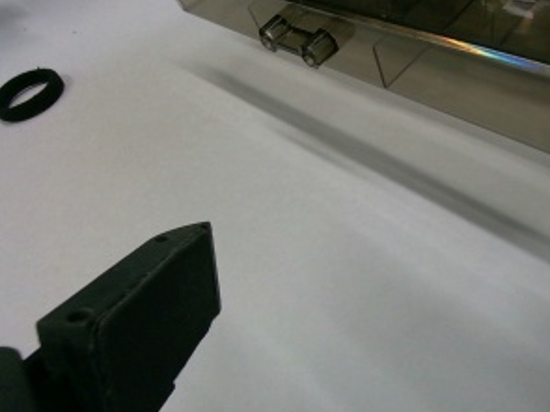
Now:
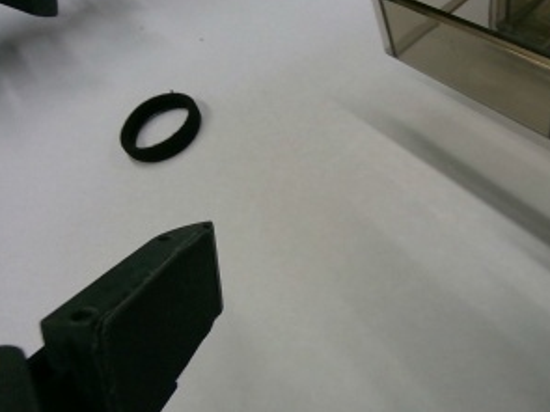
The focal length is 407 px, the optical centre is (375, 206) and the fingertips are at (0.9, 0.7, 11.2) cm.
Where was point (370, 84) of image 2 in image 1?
[197, 45]
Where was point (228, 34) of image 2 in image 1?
[97, 25]
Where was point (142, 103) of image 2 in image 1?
[10, 79]
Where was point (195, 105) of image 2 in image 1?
[59, 77]
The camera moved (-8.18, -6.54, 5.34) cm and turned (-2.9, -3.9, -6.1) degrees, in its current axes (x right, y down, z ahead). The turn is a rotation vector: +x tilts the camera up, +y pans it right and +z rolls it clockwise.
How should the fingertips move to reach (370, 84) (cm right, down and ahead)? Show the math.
In image 1: (197, 45)
Lens distortion: small
Without the rotation = (197, 45) rotated by (2.9, 3.9, 6.1) degrees = (244, 9)
Parallax in x = 244 − 370 = -126 px
Pixels from centre = 244 − 375 = -131 px
Depth = (focal length × move right − pixels from centre × move ahead) / parallax = (407 × (-8.18) − (-131) × 5.34) / (-126) = (-3329.26 − (-699.54)) / (-126) = -2629.72 / (-126) = 20.9 cm
Right of the camera = (x − centre x) × depth / focal length = (370 − 375) × 20.9 / 407 = -0.3 cm
Down from the camera = (y − centre y) × depth / focal length = (84 − 206) × 20.9 / 407 = -6.3 cm
From the fingertips = (right, down, depth) − fingertips = (-0.3, -6.3, 20.9) − (0.9, 0.7, 11.2) = (-1.2, -7.0, 9.7) cm
Would the fingertips close on that exact spot? no
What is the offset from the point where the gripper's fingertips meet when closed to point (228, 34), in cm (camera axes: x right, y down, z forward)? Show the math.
In image 1: (97, 25)
Lens distortion: small
Without the rotation = (97, 25) rotated by (2.9, 3.9, 6.1) degrees = (151, -19)
Parallax in x = 151 − 228 = -77 px
Pixels from centre = 151 − 375 = -224 px
Depth = (focal length × move right − pixels from centre × move ahead) / parallax = (407 × (-8.18) − (-224) × 5.34) / (-77) = (-3329.26 − (-1196.16)) / (-77) = -2133.1 / (-77) = 27.7 cm
Right of the camera = (x − centre x) × depth / focal length = (228 − 375) × 27.7 / 407 = -10.0 cm
Down from the camera = (y − centre y) × depth / focal length = (34 − 206) × 27.7 / 407 = -11.7 cm
From the fingertips = (right, down, depth) − fingertips = (-10.0, -11.7, 27.7) − (0.9, 0.7, 11.2) = (-10.9, -12.4, 16.5) cm
Would the fingertips close on that exact spot? no
